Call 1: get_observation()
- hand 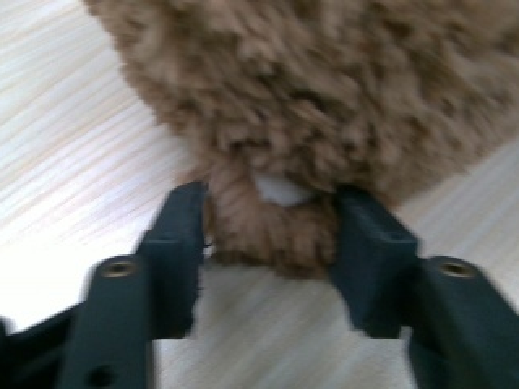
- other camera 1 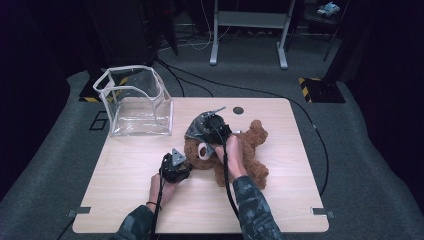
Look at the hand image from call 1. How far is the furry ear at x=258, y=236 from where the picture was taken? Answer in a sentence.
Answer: I'd estimate 9.1 cm.
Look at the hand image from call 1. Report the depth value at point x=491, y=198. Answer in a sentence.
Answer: Point x=491, y=198 sits about 12.3 cm away.
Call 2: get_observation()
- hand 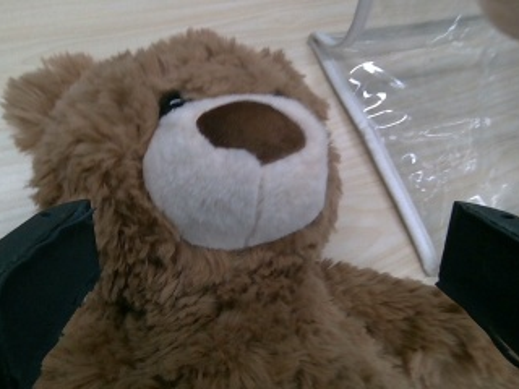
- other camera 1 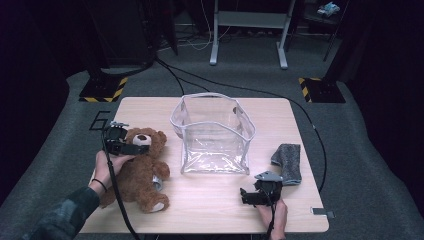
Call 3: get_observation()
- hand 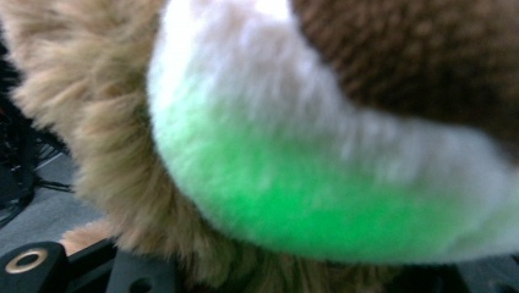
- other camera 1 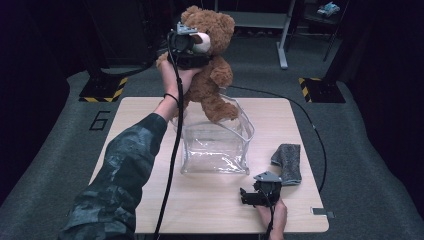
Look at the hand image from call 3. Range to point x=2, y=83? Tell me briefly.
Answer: Looks like 132.1 cm.
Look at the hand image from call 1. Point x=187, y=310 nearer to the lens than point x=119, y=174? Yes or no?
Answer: yes
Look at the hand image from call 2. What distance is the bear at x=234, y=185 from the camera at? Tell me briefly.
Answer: Depth: 10.4 cm.
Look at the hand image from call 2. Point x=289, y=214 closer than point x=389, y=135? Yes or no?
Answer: yes
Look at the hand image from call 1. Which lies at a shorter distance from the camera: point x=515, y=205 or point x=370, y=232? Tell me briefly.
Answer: Point x=370, y=232, it seems.
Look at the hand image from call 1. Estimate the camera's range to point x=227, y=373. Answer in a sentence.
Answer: That's 9.8 cm.
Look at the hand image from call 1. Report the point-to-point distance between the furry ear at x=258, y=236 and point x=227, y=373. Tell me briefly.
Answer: About 4.1 cm, straight-line.
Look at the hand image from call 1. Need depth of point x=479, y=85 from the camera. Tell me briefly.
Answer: 7.4 cm or so.
